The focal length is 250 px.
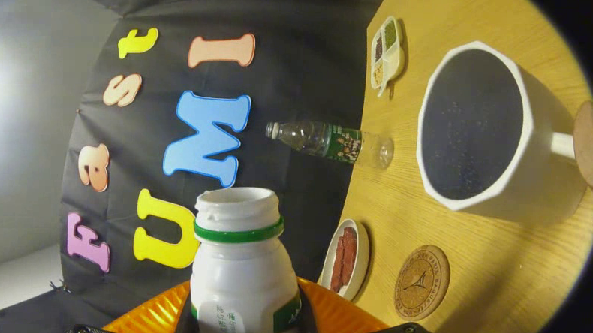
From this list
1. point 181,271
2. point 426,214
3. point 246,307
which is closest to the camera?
point 246,307

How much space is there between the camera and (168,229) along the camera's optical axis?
778 millimetres

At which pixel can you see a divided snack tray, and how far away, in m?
(386,52), 0.430 m

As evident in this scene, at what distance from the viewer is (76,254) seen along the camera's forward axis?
777mm

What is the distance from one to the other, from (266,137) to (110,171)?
0.689 metres

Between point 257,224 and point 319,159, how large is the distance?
691 millimetres

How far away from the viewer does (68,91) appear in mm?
849

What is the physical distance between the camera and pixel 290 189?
0.769m

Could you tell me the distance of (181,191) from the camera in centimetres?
79.0

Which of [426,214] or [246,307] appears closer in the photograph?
[246,307]

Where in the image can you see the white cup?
(484, 129)

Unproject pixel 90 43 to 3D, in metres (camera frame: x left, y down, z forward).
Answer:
(1.066, -0.840, 0.824)

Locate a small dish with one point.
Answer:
(347,258)

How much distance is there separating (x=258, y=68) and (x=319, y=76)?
214 mm

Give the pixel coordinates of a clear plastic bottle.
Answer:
[329, 140]

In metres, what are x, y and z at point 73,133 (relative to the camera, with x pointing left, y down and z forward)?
(1.111, -0.226, 0.860)

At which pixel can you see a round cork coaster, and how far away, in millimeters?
[422, 283], 187 millimeters

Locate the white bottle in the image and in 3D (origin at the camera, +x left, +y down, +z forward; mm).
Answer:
(243, 286), at (19, 54, 85)

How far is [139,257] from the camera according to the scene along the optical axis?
30.18 inches

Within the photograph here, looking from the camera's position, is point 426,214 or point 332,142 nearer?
point 426,214

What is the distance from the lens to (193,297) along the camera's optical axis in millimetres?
89

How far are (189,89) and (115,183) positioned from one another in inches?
21.33

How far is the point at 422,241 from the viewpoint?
23.0 centimetres
